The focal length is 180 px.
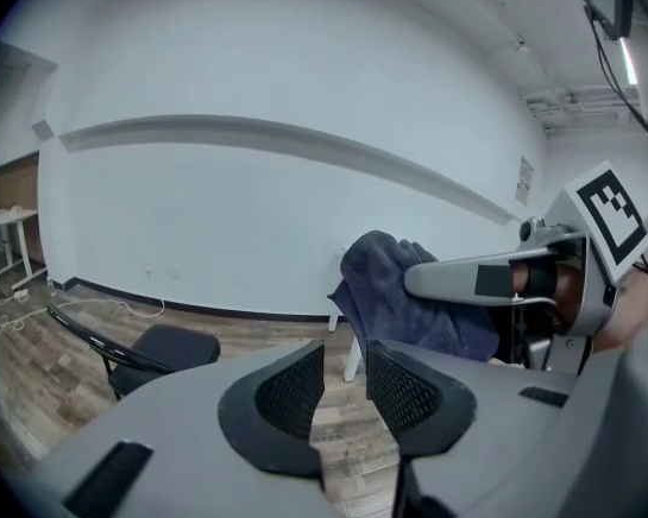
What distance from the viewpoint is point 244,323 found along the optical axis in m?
1.421

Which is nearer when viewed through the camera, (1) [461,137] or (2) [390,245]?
(2) [390,245]

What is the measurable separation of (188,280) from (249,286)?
1.679ft

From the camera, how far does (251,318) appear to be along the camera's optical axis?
1483 mm

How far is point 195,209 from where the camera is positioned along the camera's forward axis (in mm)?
1143

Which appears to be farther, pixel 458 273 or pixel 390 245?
pixel 390 245

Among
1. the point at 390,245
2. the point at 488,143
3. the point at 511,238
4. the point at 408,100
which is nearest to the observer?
the point at 390,245

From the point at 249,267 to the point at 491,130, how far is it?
256.1cm

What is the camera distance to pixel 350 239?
54.46 inches

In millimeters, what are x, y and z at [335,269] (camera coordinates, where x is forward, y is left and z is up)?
(1455, -95, -83)

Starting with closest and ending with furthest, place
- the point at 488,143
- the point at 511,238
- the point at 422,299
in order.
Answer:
the point at 422,299, the point at 488,143, the point at 511,238

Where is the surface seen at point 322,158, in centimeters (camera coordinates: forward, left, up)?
(115.2, 2.0, 69.7)

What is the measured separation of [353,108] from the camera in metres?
0.929

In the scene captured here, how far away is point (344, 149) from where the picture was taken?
1137 millimetres

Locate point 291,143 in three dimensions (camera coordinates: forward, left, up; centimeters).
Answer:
(108.9, 23.2, 77.8)

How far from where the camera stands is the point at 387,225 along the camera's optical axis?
1.384 m

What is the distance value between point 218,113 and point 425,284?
4.426ft

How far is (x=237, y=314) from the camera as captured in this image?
1.452 metres

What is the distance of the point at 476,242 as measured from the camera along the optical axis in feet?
5.291

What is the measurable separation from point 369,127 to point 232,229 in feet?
3.827

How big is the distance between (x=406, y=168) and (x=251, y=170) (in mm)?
1146

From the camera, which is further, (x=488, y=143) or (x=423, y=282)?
(x=488, y=143)

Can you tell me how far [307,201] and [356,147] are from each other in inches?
19.88
